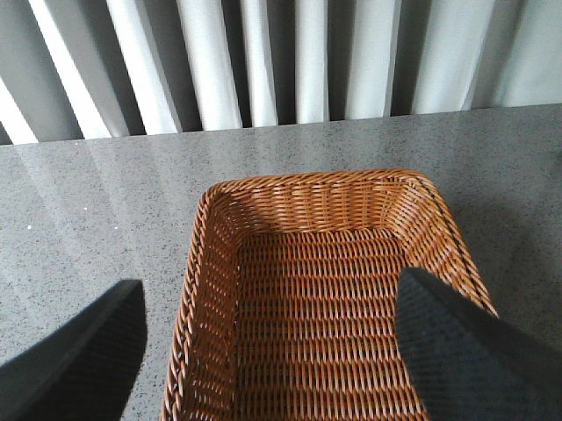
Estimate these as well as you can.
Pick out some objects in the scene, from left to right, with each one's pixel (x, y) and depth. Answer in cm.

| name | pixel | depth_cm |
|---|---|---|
| white striped curtain | [69, 69] | 58.9 |
| brown wicker basket | [287, 306] | 40.5 |

